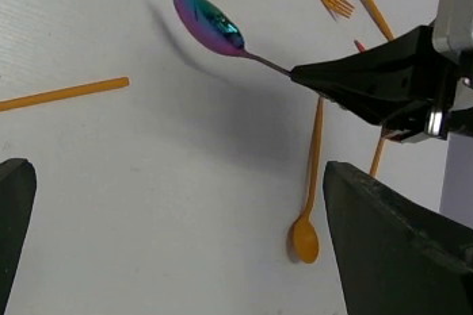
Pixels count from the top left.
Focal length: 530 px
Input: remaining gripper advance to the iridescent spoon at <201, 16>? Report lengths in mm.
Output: 224 millimeters
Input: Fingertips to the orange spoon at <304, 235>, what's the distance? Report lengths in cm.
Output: 41.8 centimeters
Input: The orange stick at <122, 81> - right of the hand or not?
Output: No
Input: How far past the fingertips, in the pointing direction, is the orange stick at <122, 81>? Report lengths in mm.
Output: 188 millimeters
